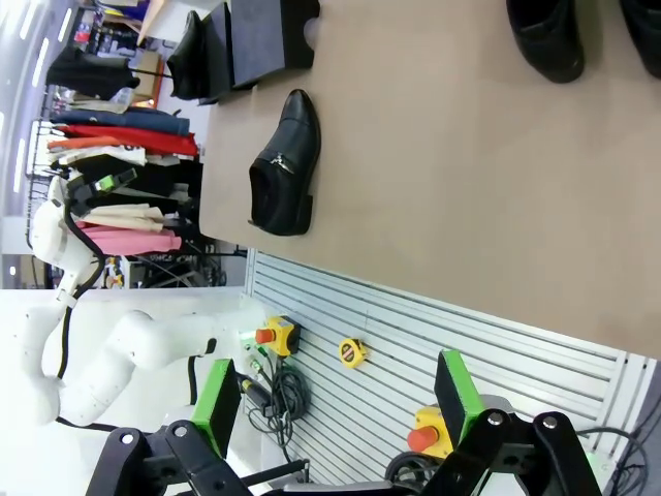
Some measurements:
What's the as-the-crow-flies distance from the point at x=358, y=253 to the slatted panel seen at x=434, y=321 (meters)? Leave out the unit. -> 0.185
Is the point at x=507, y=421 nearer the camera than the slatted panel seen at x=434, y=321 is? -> Yes
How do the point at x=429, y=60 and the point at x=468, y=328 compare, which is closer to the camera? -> point at x=429, y=60
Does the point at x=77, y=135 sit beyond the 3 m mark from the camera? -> No
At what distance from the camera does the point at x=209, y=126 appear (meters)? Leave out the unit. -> 1.057
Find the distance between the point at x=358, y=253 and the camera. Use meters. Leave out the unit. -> 0.573
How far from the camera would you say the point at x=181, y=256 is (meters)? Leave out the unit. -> 3.531
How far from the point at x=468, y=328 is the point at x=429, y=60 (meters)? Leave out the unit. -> 0.411
